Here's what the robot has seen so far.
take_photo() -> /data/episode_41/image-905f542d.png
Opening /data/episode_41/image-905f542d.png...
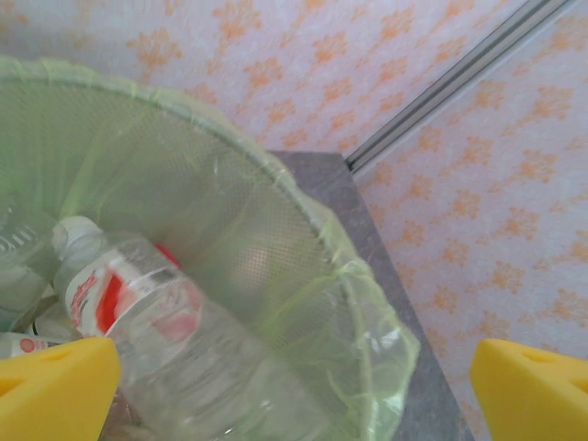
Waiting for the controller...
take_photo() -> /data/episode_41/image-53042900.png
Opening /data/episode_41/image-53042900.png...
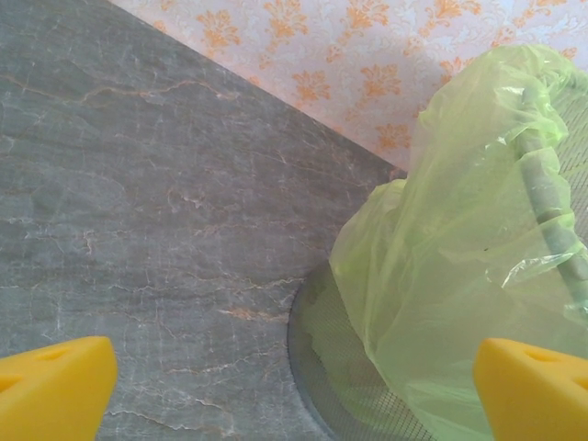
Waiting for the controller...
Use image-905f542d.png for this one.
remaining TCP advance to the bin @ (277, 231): 139 millimeters
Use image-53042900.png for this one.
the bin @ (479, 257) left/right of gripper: right
